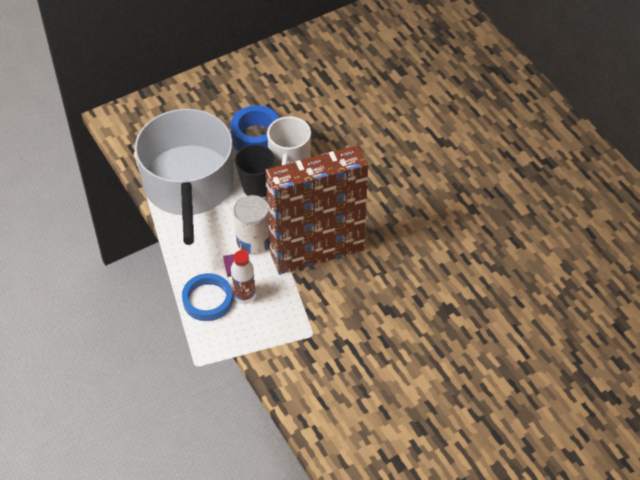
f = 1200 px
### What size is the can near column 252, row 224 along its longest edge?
roughly 0.12m

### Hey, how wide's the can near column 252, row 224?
roughly 0.07m

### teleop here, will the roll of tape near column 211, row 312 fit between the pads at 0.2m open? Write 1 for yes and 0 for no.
1

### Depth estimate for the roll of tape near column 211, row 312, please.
roughly 2.35m

